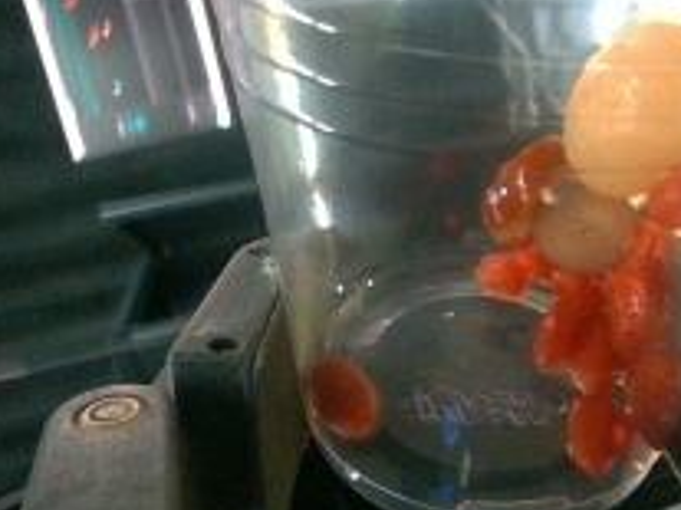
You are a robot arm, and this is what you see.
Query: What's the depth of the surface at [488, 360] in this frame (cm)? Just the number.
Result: 7.7
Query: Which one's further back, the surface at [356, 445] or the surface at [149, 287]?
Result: surface at [149, 287]
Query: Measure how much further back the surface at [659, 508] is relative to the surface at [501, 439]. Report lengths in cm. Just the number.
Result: 121.0
